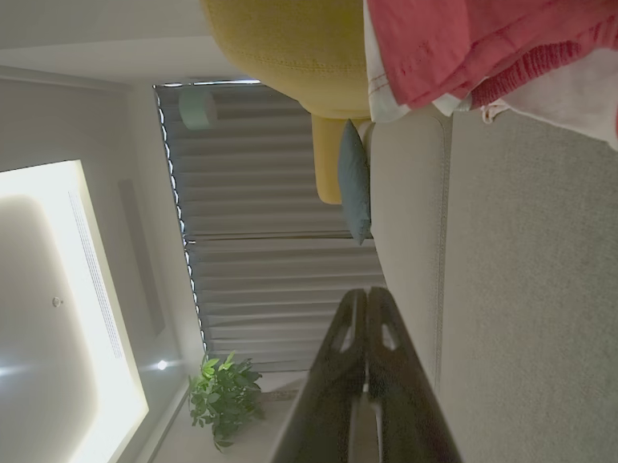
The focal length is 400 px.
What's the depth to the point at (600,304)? 153 mm.
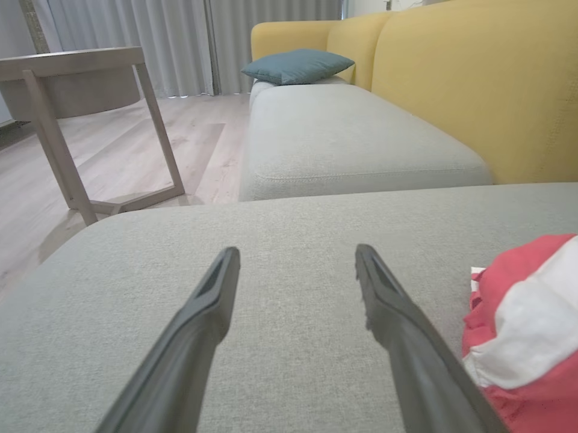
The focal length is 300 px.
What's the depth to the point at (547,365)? 121 mm.
